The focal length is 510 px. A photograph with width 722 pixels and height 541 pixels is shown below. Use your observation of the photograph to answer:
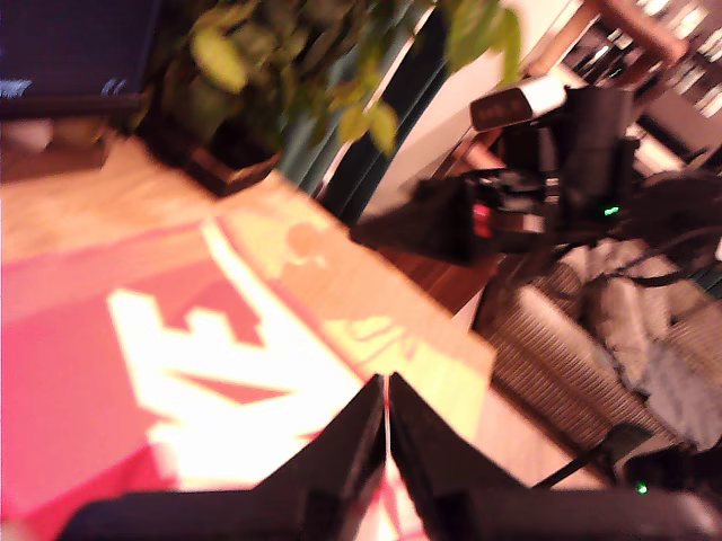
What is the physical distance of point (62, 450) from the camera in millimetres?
220

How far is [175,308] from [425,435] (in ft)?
0.820

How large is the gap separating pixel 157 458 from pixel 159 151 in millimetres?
446

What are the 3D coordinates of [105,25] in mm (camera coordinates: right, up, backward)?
(-184, 175, -350)

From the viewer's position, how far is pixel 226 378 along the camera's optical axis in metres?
0.296

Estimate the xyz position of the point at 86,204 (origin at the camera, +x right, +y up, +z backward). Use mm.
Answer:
(-268, 72, -479)

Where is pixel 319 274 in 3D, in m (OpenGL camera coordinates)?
(-0.065, 0.008, -0.610)

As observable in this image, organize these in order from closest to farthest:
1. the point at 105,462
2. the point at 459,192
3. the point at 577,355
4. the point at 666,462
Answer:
the point at 105,462, the point at 459,192, the point at 666,462, the point at 577,355

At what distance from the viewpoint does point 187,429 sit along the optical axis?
0.852 ft

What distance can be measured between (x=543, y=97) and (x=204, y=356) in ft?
0.909

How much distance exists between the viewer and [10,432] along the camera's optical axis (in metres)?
0.212

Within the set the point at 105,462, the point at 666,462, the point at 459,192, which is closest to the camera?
the point at 105,462

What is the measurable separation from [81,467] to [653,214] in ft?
1.199

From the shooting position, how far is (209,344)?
1.005 ft

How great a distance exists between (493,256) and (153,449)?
0.758ft

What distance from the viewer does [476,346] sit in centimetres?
70.4

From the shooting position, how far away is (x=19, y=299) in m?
0.256

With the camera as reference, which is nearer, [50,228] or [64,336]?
[64,336]

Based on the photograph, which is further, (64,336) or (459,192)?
(459,192)

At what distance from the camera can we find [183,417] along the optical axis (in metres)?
0.264

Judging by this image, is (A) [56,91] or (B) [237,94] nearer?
(A) [56,91]

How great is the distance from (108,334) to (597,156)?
12.99 inches

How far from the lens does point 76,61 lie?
1.148 ft
